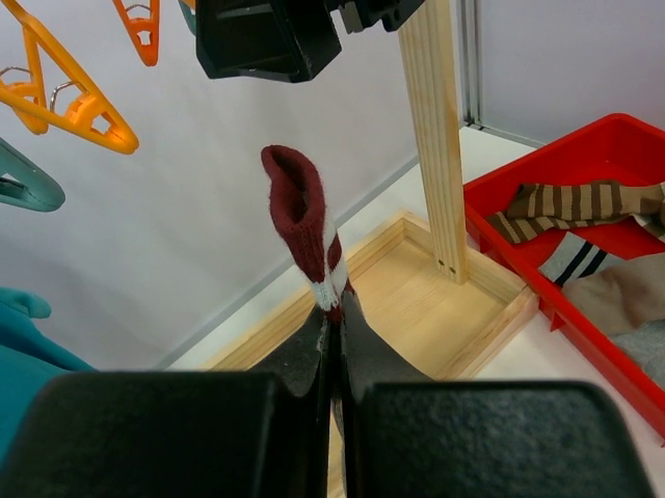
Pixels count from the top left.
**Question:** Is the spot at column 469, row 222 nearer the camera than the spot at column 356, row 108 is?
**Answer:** yes

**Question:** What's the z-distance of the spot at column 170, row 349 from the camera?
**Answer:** Depth: 25.3 inches.

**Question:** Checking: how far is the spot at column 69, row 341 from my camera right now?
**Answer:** It's about 21.1 inches away.

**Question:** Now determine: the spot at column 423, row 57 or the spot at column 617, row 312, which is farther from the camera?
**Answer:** Looks like the spot at column 617, row 312.

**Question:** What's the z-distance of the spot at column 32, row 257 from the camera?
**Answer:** It's about 18.4 inches away.

